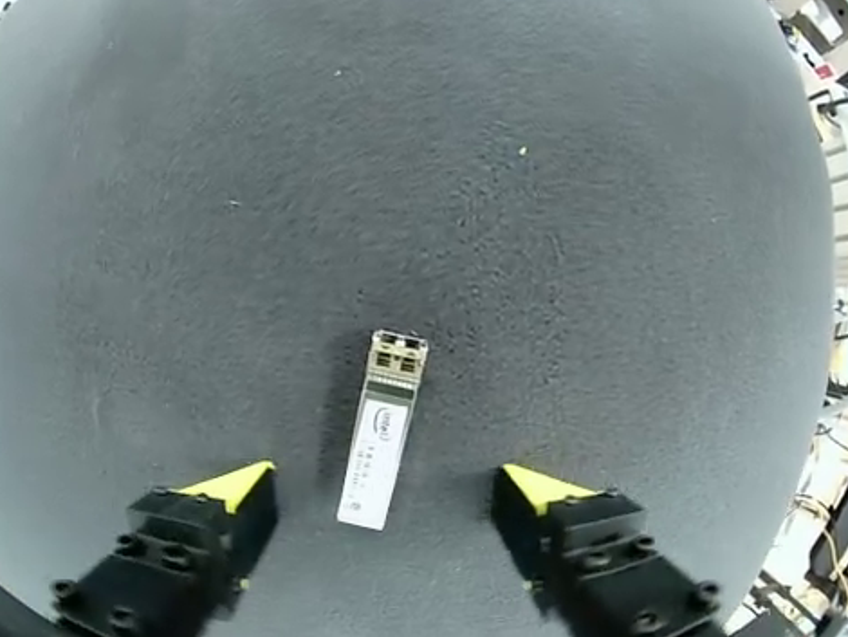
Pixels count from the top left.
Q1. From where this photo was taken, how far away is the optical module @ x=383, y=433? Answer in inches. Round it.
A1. 4

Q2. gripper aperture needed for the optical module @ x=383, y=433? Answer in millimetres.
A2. 13

